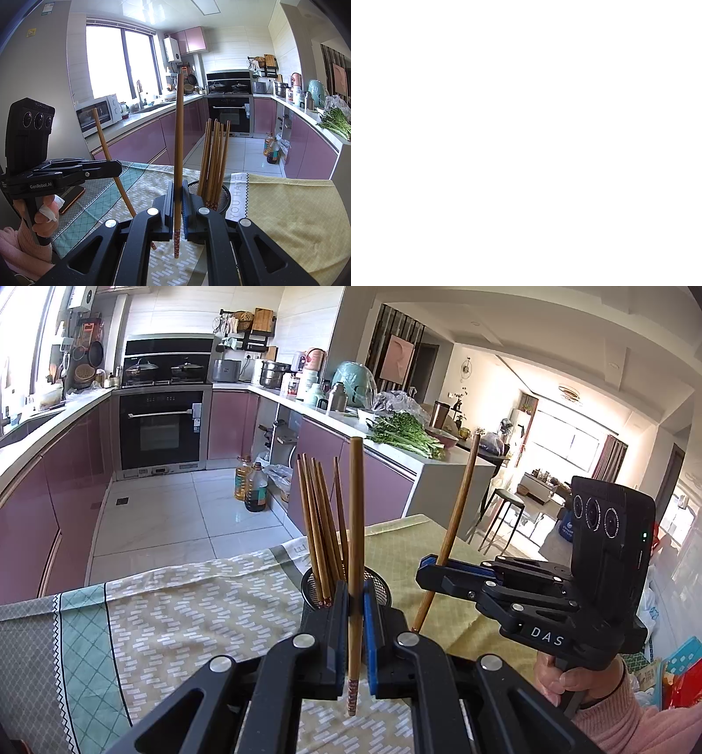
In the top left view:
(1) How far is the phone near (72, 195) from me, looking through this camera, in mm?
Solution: Approx. 384 mm.
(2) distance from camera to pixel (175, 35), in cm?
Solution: Approx. 205.9 cm.
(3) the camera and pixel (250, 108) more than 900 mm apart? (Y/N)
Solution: Y.
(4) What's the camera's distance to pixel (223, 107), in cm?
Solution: Approx. 219.6 cm.
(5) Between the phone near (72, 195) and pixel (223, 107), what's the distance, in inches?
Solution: Approx. 94.3 in.
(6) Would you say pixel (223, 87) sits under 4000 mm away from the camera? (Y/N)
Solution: Y.
